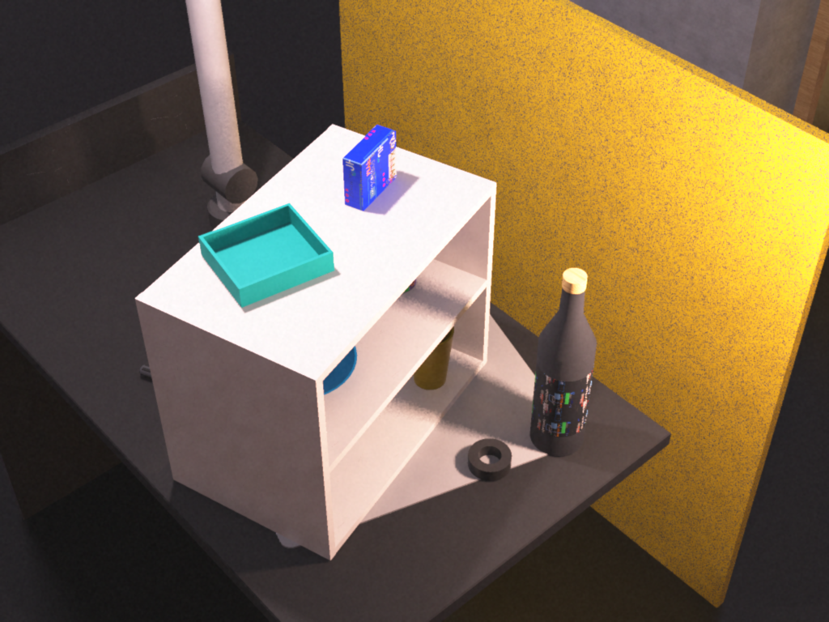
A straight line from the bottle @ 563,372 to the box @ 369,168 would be 0.4 metres long.
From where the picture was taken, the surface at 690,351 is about 2.1 metres away.
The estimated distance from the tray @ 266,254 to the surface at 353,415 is 0.2 metres.
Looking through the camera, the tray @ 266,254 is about 1.5 metres away.
